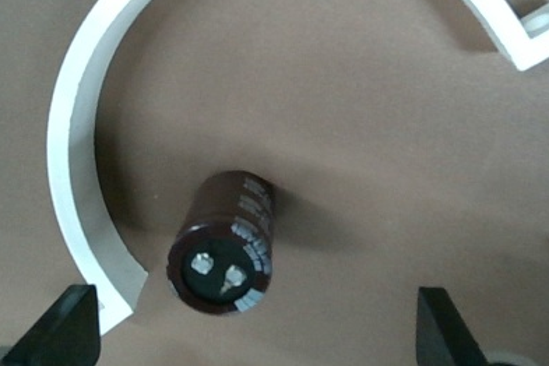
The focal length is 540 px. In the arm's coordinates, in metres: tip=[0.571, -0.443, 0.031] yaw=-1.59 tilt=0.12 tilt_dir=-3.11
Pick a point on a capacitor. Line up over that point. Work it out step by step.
Capacitor: pixel (221, 253)
Spot straight below the gripper: (263, 263)
Error right in the image ≈ -0.010 m
Error up in the image ≈ 0.027 m
Image right, in the arm's axes = (cos(yaw), sin(yaw)) = (cos(-1.59), sin(-1.59)) = (-0.019, -1.000)
Image up, in the arm's axes = (-sin(yaw), cos(yaw)) = (1.000, -0.019)
Move = error right × image right + error up × image up = -0.010 × (-0.019, -1.000) + 0.027 × (1.000, -0.019) = (0.027, 0.009) m
Goal = tip + move = (0.571, -0.443) + (0.027, 0.009) = (0.598, -0.434) m
Length of the move = √(0.027² + 0.009²) = 0.028 m
Lined up to begin with (within 0.02 m)? 0.028 ≥ 0.02, so no
